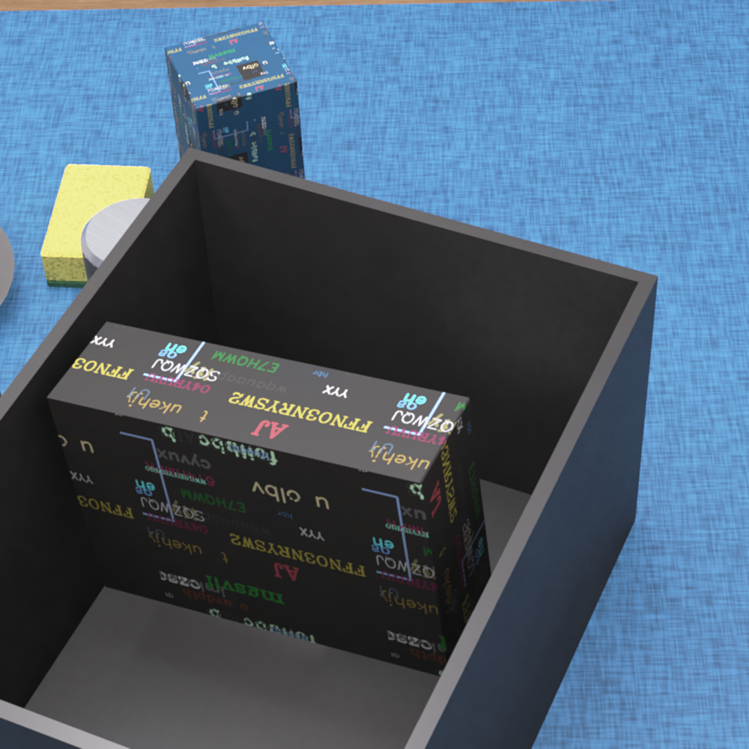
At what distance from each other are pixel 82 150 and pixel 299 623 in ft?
1.85

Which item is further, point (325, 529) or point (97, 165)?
point (97, 165)

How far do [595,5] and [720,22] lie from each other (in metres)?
0.10

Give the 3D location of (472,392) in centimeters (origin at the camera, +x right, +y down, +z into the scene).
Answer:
(6.2, 1.2, 128.1)

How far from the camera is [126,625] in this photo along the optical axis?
4.166 ft

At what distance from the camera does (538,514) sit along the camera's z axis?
3.413 ft

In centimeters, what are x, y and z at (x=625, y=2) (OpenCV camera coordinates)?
(20.7, -30.8, 168.6)

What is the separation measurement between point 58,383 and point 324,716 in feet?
0.87

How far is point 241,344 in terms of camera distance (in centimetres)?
134.6

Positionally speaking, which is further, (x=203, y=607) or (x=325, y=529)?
(x=203, y=607)

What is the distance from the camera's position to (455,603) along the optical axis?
43.71 inches

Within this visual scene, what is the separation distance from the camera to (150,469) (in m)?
1.11

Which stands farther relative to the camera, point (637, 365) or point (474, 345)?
point (474, 345)

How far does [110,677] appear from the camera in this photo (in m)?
1.24

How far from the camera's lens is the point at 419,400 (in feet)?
3.52

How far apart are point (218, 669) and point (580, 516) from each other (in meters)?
0.26

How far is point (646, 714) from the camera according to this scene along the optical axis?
1.22 m
